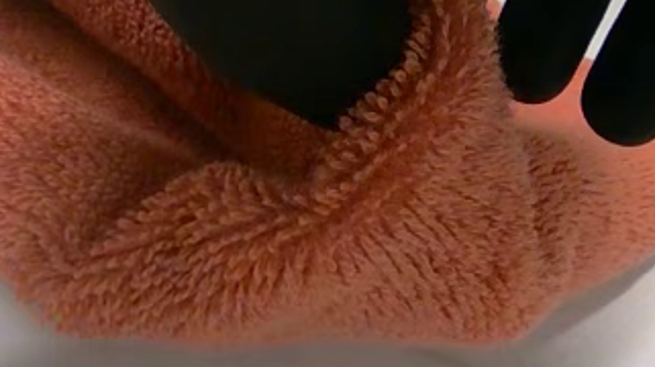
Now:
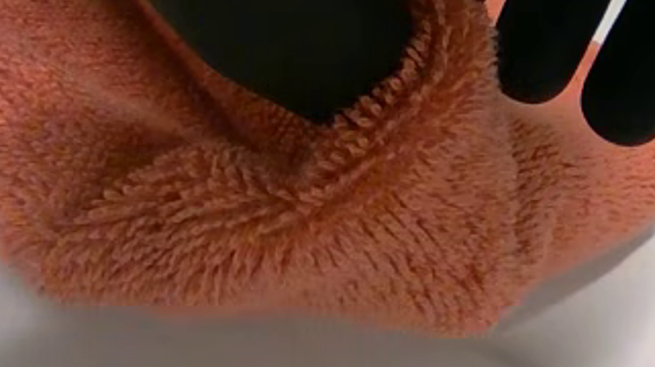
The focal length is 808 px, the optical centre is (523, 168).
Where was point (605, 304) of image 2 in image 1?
[615, 330]
